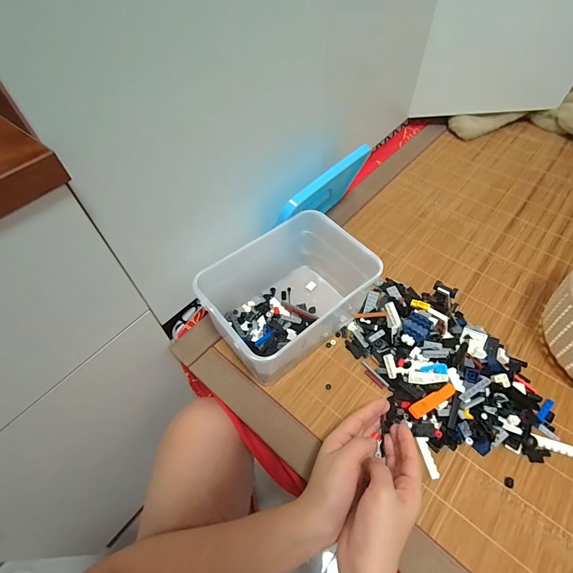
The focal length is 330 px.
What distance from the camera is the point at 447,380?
43.1 cm

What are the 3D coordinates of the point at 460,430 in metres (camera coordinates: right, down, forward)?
(0.215, 0.179, 0.412)

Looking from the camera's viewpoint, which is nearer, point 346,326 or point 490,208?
point 346,326

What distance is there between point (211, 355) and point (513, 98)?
92.6 cm

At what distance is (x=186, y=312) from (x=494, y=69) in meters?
0.869

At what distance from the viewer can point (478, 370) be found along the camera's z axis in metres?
0.442

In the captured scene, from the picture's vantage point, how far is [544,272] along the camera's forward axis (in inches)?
22.63

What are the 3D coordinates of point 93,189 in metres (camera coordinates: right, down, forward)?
(-0.178, -0.089, 0.310)

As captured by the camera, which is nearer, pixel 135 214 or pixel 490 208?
pixel 135 214

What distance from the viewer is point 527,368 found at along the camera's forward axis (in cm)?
47.3

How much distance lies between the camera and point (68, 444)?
401 millimetres

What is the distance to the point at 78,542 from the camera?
1.613 feet

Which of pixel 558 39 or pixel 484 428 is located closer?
pixel 484 428

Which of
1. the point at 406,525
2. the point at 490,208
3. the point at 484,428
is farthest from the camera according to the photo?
the point at 490,208

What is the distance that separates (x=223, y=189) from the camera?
492 mm

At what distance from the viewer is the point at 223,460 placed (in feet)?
1.440

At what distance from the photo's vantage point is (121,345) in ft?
1.386

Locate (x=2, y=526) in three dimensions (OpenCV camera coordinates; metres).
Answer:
(-0.355, 0.299, 0.410)

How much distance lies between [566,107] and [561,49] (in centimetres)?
12.7

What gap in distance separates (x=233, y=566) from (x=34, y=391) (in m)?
0.278

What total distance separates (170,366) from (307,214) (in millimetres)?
299

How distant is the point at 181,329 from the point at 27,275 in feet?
0.771

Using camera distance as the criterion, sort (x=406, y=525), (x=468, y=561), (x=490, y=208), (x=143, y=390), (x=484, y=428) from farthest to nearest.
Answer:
(x=490, y=208) → (x=143, y=390) → (x=484, y=428) → (x=468, y=561) → (x=406, y=525)
